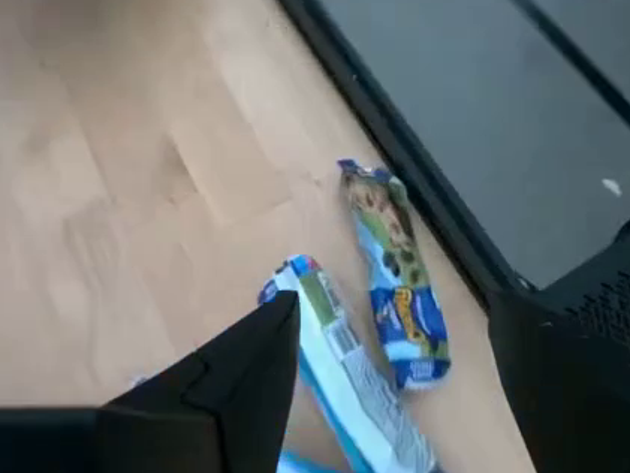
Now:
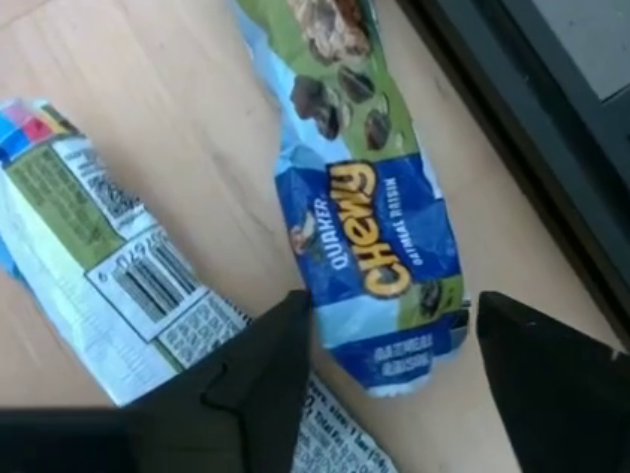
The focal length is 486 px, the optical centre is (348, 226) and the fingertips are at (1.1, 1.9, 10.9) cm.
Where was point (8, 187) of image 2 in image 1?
[298, 285]
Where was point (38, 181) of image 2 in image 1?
[309, 285]
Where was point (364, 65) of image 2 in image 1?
[411, 250]
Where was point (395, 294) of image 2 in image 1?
[419, 342]
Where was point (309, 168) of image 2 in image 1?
[385, 288]
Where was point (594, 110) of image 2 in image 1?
[530, 288]
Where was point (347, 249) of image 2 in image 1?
[400, 322]
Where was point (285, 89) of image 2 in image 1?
[379, 255]
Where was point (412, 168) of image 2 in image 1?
[427, 292]
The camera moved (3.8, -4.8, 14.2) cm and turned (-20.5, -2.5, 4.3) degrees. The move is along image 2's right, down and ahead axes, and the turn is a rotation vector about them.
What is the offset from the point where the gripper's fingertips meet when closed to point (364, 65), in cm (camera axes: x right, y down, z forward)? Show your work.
In image 1: (411, 250)
Lens distortion: small
Corrected for the turn = (411, 250) rotated by (20.5, 2.5, -4.3) degrees = (432, 65)
Shift in x = 432 - 364 = 68 px
Pixels from centre = 432 - 348 = 84 px
Depth = (focal length * move right - pixels from centre * move ahead) / shift = (486 * 3.8 - 84 * 14.2) / 68 = (1846.8 - 1192.8) / 68 = 654 / 68 = 9.6 cm
Right of the camera = (x - centre x) * depth / focal length = (364 - 348) * 9.6 / 486 = 0.3 cm
Down from the camera = (y - centre y) * depth / focal length = (65 - 226) * 9.6 / 486 = -3.2 cm
From the fingertips = (right, down, depth) - fingertips = (0.3, -3.2, 9.6) - (1.1, 1.9, 10.9) = (-0.8, -5.1, -1.3) cm
Would the fingertips close on that exact spot? no
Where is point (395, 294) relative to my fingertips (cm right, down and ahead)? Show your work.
In image 1: (419, 342)
Lens distortion: small
Corrected for the turn = (419, 342) rotated by (20.5, 2.5, -4.3) degrees = (441, 160)
Shift in y = 160 - 294 = -134 px
Pixels from centre = 160 - 226 = -66 px
Depth = (focal length * move down - pixels from centre * move ahead) / shift = (486 * (-4.8) - (-66) * 14.2) / (-134) = (-2332.8 - (-937.2)) / (-134) = -1395.6 / (-134) = 10.4 cm
Right of the camera = (x - centre x) * depth / focal length = (395 - 348) * 10.4 / 486 = 1.0 cm
Down from the camera = (y - centre y) * depth / focal length = (294 - 226) * 10.4 / 486 = 1.5 cm
From the fingertips = (right, down, depth) - fingertips = (1.0, 1.5, 10.4) - (1.1, 1.9, 10.9) = (-0.1, -0.4, -0.5) cm
Would the fingertips close on that exact spot? yes
